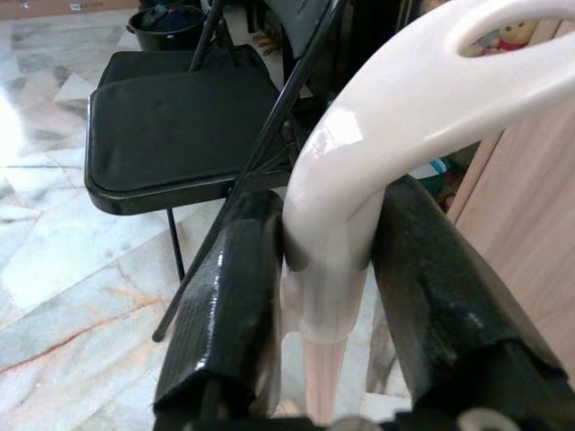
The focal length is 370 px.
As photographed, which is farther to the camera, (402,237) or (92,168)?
(92,168)

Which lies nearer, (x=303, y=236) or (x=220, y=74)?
(x=303, y=236)

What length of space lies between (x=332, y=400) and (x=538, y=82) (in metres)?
0.126

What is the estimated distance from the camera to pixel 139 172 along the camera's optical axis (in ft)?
1.912

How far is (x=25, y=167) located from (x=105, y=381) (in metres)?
0.852

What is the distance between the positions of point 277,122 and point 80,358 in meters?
0.694

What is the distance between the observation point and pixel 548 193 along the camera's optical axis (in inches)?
15.86

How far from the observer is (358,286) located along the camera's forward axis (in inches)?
3.69

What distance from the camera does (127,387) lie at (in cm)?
75.7

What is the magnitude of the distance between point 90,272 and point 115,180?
1.620ft

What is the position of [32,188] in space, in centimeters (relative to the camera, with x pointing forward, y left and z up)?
(115.7, 82.6, 7.3)

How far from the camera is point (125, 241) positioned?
1.014 meters

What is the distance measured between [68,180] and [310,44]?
3.444 feet

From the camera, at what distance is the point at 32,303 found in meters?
0.884

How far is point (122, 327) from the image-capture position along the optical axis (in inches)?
33.29

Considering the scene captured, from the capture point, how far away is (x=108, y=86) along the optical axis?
78.6 centimetres

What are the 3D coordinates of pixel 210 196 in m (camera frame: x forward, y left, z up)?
(0.582, 0.127, 0.024)

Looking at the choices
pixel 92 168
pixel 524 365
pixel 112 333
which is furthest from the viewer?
pixel 112 333

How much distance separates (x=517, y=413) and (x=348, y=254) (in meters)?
0.039

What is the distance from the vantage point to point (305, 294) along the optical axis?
9.3 cm

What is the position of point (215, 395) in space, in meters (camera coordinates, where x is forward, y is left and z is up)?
(0.063, 0.013, -0.032)

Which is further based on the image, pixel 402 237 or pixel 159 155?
pixel 159 155

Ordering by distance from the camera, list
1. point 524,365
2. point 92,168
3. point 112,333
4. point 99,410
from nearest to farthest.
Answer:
point 524,365 < point 92,168 < point 99,410 < point 112,333
